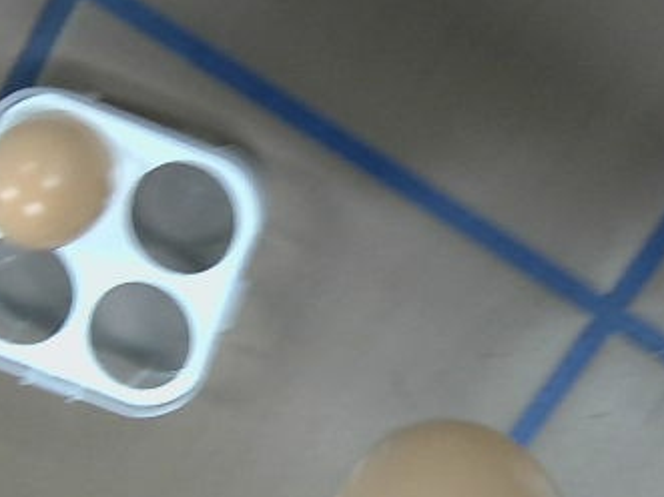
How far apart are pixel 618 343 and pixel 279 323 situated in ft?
0.439

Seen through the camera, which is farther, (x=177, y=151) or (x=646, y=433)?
(x=646, y=433)

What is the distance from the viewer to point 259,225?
35.8cm

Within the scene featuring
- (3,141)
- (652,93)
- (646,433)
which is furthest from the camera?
(646,433)

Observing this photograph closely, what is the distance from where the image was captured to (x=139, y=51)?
0.347 m

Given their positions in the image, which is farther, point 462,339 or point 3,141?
point 462,339

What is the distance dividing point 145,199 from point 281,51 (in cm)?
7.4

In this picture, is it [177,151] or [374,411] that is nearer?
[177,151]

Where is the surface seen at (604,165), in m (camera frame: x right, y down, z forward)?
(0.102, -0.031, 0.346)

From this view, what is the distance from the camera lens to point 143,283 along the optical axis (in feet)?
1.144

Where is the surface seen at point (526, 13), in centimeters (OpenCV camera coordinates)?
(7.0, -8.5, 33.5)

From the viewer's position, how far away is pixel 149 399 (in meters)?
0.351

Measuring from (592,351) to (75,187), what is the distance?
20.4cm

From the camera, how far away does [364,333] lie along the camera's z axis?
0.366 m

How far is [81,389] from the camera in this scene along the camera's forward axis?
1.175 ft

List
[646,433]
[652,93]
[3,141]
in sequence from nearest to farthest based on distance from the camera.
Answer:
[3,141] < [652,93] < [646,433]

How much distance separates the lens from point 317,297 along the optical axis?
0.364 meters

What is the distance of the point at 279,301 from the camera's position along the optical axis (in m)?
0.366

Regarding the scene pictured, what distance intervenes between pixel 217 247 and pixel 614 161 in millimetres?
153

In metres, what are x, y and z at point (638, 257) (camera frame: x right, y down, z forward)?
(0.118, 0.003, 0.353)

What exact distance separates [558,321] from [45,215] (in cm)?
19.4

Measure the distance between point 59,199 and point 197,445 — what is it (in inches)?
5.05

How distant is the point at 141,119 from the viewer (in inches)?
13.66
